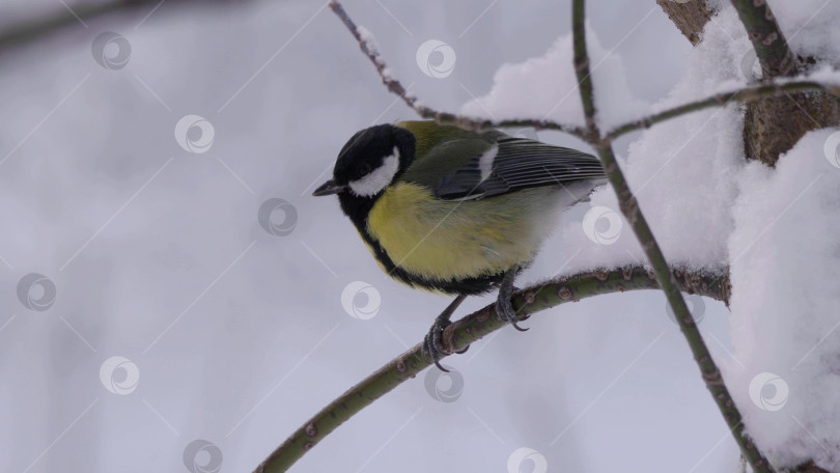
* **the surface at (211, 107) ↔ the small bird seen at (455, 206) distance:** 18 cm.
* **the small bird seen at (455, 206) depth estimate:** 41 cm.
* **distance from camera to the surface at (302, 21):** 56 cm.
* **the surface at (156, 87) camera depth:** 55 cm.
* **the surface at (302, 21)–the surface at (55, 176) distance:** 13 cm.
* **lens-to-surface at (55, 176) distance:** 55 cm.
